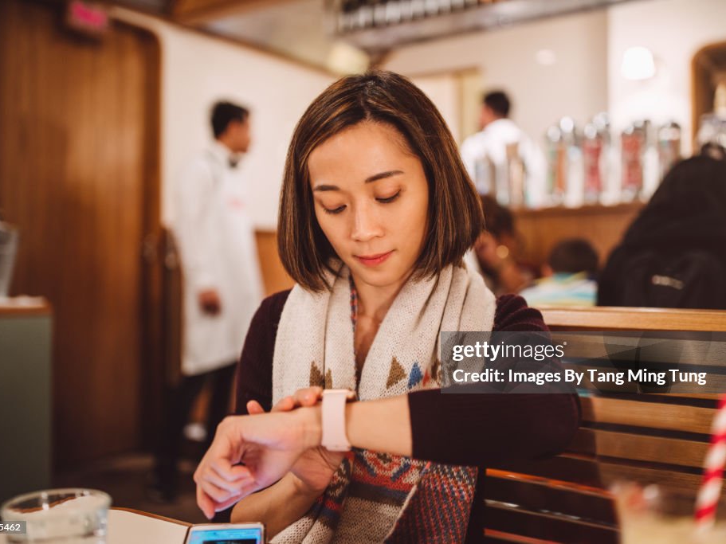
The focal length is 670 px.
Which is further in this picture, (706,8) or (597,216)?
(706,8)

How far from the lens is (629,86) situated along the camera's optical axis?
13.1 feet

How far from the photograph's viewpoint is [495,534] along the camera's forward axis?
112cm

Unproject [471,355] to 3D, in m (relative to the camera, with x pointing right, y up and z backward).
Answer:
(0.17, -0.13, -1.02)

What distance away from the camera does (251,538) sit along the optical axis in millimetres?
722

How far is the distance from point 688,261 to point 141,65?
330 cm

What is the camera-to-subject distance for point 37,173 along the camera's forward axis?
3372 millimetres

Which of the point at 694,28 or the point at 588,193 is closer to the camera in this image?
the point at 588,193

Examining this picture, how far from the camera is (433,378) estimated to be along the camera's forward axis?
1.04 metres

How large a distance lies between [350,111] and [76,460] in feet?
10.6

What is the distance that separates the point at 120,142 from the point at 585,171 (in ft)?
8.24

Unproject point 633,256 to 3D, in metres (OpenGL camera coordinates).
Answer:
(0.71, 0.04, -1.75)

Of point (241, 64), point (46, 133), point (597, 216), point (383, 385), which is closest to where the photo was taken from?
point (383, 385)

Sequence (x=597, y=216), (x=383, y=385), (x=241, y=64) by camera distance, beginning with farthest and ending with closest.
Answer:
(x=241, y=64)
(x=597, y=216)
(x=383, y=385)

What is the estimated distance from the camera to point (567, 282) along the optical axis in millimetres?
2313

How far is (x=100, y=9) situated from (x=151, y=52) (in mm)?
406

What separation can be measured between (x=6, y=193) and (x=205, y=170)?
40.2 inches

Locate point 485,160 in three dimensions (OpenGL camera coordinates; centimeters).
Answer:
(59, 53, -318)

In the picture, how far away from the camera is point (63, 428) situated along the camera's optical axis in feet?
11.4

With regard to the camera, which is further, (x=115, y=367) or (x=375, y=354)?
(x=115, y=367)

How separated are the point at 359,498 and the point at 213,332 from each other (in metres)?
2.22

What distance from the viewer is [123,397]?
3806 mm

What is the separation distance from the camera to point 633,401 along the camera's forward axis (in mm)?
1027
